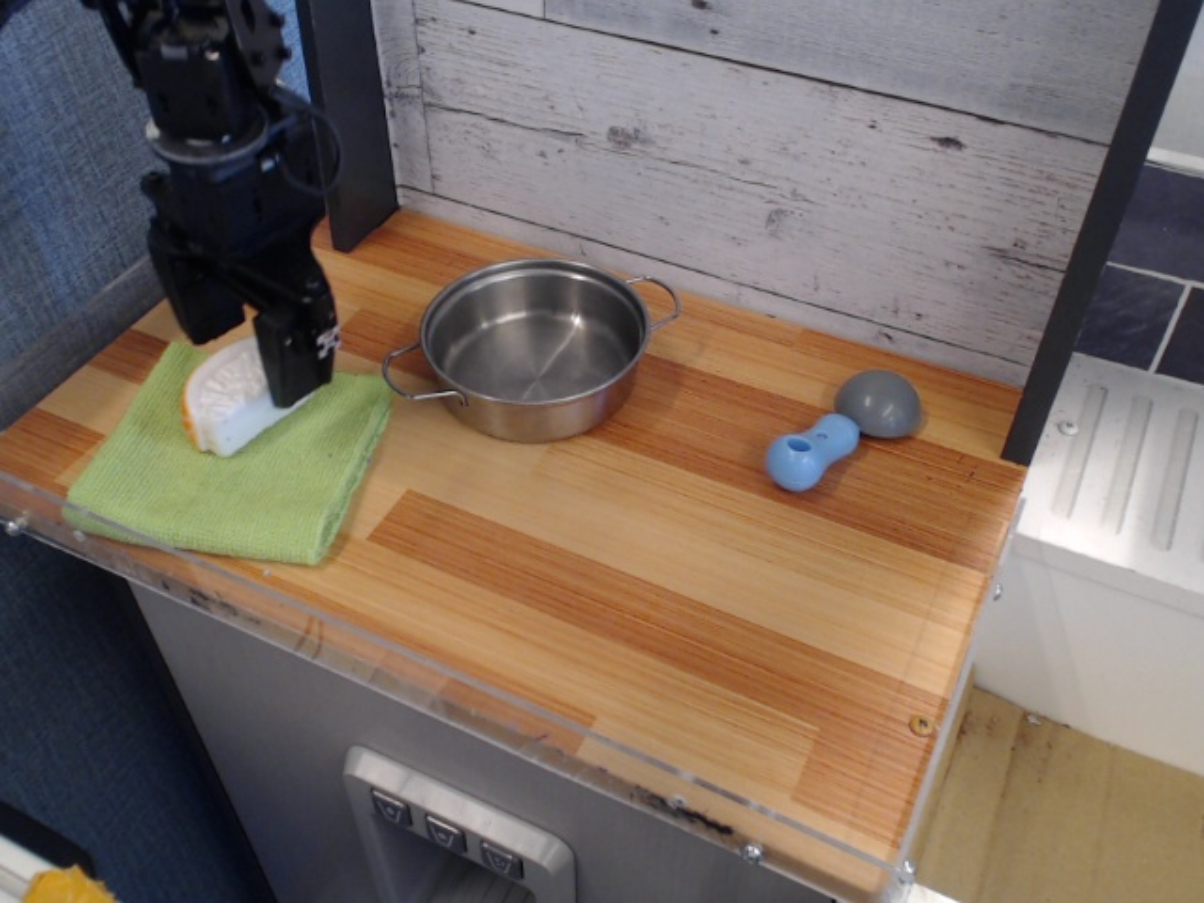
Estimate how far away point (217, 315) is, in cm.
47.9
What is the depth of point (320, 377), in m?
0.462
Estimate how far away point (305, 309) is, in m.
0.420
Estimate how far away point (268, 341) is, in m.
0.424
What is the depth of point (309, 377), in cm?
45.6
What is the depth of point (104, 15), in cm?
35.4
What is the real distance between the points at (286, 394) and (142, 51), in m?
0.135
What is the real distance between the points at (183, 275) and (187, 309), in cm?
1.6
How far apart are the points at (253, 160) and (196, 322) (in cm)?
10.0
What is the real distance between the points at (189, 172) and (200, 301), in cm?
8.3
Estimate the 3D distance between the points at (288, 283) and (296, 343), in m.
0.026
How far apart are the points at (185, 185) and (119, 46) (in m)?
0.053
